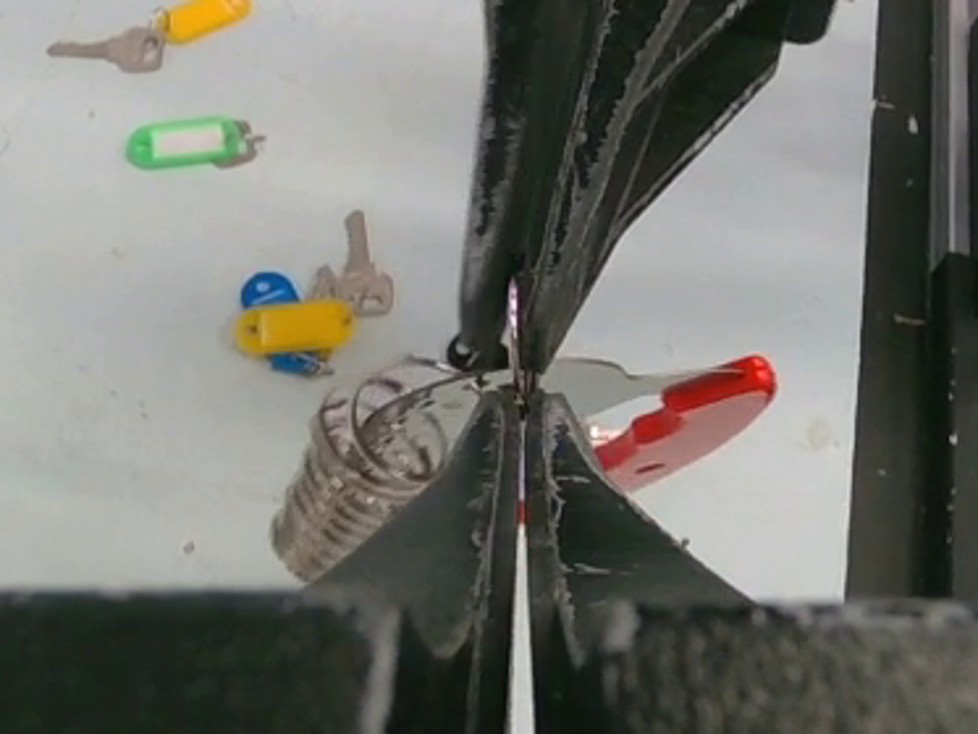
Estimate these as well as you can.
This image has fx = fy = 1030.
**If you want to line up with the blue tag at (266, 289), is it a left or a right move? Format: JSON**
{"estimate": "left"}

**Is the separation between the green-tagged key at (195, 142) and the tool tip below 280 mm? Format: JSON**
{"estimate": false}

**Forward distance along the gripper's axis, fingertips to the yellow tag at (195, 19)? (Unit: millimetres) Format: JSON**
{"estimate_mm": 338}

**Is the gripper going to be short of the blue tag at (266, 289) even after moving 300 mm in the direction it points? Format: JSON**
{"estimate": false}

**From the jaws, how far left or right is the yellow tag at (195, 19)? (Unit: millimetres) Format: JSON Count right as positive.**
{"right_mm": -161}

